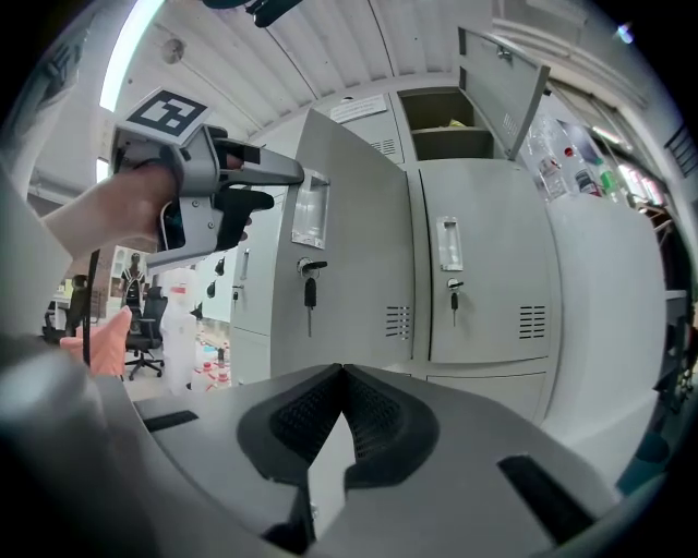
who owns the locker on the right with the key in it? Can't tell who owns it from the photo.
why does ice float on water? Ice is less dense than liquid water because its molecules spread out as it freezes.
Estimate the distance between the camera and the spot at column 288, row 354. The spot at column 288, row 354 lies at roughly 14.3 cm from the camera.
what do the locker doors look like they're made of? painted metal
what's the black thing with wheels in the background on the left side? an office chair
Can you tell if the spot at column 466, row 256 is more than 58 cm away from the camera? (yes/no) No
Which is at a greater distance from the camera, the lock at pixel column 309, row 288 or the spot at column 372, row 294? Checking the lock at pixel column 309, row 288 against the spot at column 372, row 294, the farther from the camera turns out to be the spot at column 372, row 294.
How much farther away does the spot at column 402, row 144 sit than the spot at column 301, row 174? Subtracting the depth of the spot at column 301, row 174 from that of the spot at column 402, row 144 gives 18.4 cm.
